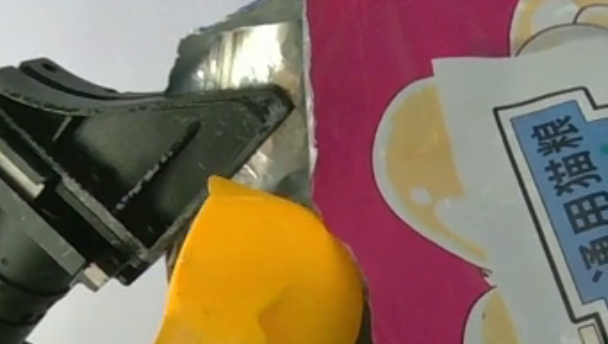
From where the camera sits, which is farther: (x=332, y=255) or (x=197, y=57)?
(x=197, y=57)

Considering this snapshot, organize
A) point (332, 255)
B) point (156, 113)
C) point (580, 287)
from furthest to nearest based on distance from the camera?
1. point (156, 113)
2. point (580, 287)
3. point (332, 255)

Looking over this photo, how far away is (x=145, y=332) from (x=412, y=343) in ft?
2.171

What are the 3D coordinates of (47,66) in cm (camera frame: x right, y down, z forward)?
(-11.3, -4.6, 33.6)

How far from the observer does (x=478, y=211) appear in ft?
0.703

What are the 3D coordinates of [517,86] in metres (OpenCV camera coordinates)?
(0.059, -0.023, 0.234)

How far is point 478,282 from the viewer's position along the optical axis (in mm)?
206

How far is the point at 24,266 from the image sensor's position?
31.4cm

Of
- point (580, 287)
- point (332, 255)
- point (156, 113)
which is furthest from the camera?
point (156, 113)

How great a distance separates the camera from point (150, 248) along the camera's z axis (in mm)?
302

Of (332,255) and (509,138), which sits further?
(509,138)

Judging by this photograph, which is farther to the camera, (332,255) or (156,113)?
(156,113)

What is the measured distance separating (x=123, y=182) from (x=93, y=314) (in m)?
0.532

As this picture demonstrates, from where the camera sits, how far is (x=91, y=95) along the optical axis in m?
0.320

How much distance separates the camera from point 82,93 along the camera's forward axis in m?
0.319

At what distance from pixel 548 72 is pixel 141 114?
5.77 inches

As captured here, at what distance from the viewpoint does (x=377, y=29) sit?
233 mm

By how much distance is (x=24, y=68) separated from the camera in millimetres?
324

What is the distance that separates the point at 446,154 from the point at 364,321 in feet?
0.178

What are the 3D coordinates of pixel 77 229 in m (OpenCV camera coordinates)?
(-0.092, 0.023, 0.303)

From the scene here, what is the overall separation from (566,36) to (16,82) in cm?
19.9

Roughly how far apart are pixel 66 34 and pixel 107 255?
1.538ft

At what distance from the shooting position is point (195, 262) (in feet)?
0.577
